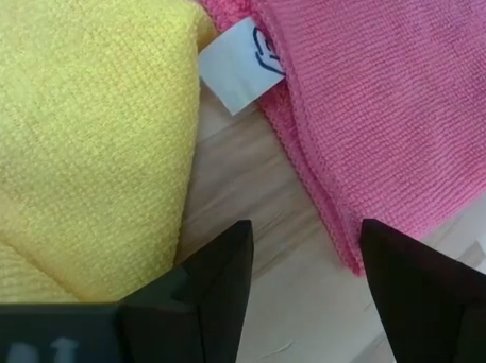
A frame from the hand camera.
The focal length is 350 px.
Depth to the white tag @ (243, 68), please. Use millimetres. 97 millimeters from the camera.
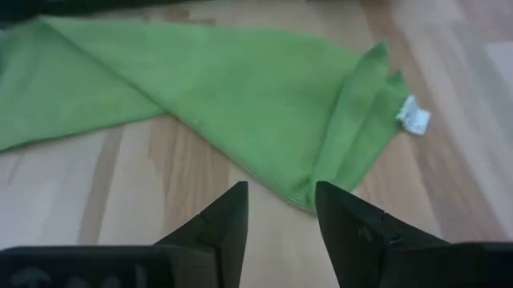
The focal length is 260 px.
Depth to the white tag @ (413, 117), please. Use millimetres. 202 millimeters from the camera.
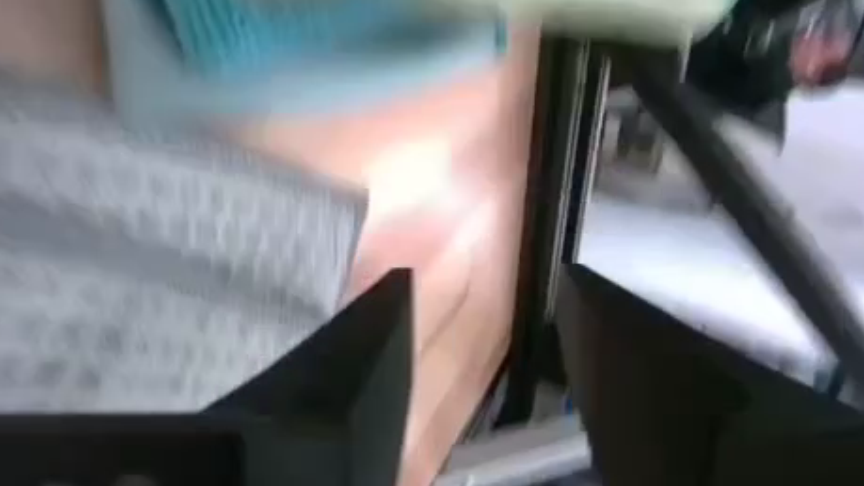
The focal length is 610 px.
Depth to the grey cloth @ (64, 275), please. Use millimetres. 96 millimeters from the camera.
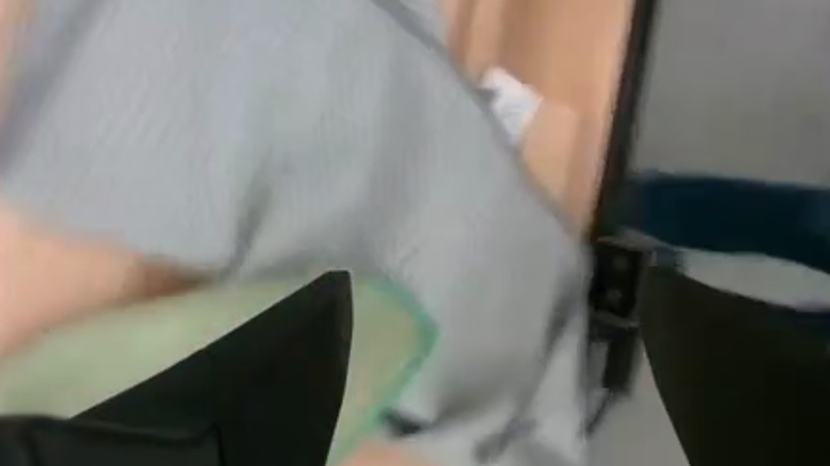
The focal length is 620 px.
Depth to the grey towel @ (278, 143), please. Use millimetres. 289 millimeters from the camera.
